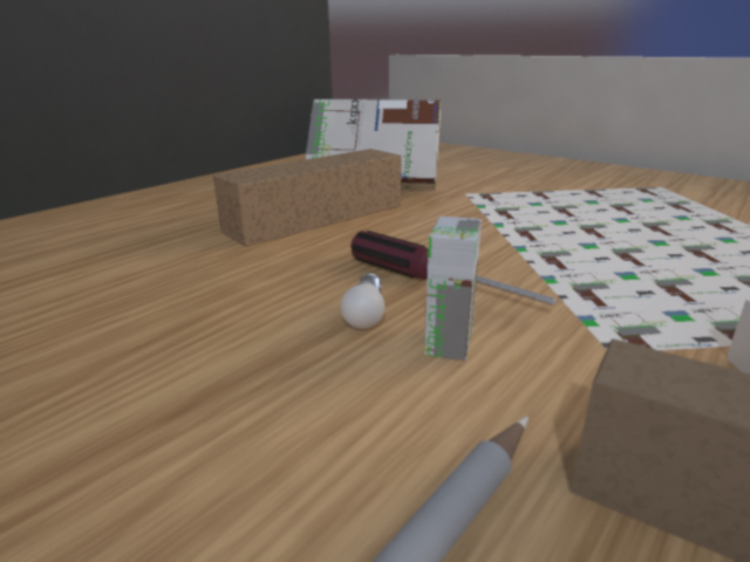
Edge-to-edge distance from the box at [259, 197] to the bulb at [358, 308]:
5.1 in
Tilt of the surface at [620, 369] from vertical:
90°
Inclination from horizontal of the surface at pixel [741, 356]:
90°
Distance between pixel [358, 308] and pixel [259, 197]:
6.5 in
